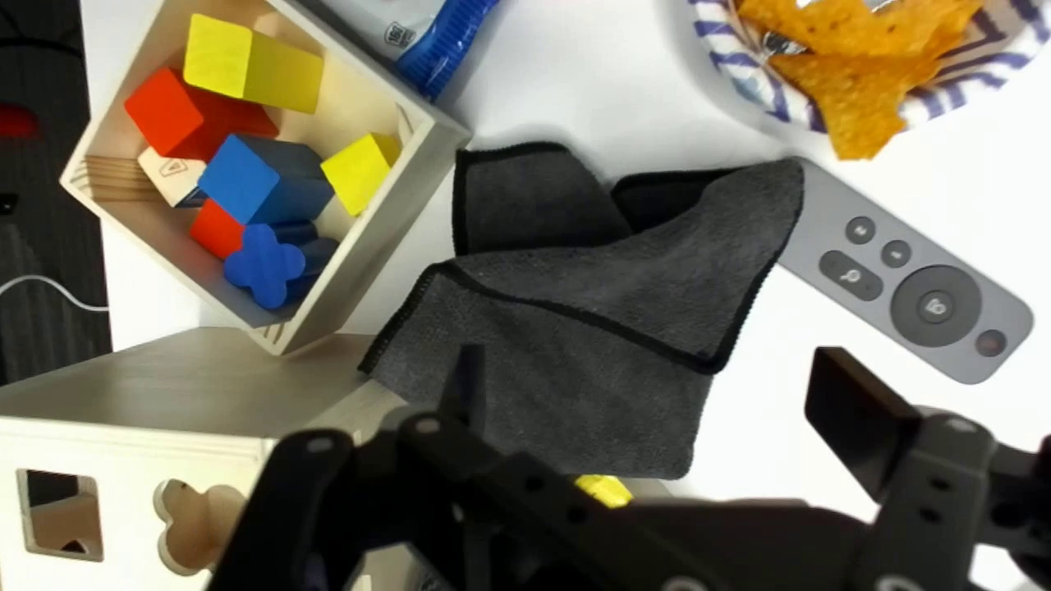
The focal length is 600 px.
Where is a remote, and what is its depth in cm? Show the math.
Location: (891, 275)
Opposite edges: (868, 323), (925, 237)
Size in the image = sqrt((925 - 868)**2 + (323 - 237)**2) = 103 px
True size ~ 4.6 cm
Distance = focal length * true size / size in the image = 600 * 4.6 / 103 = 26.8 cm
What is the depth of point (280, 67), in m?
0.28
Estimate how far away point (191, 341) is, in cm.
32.4
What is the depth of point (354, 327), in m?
0.34
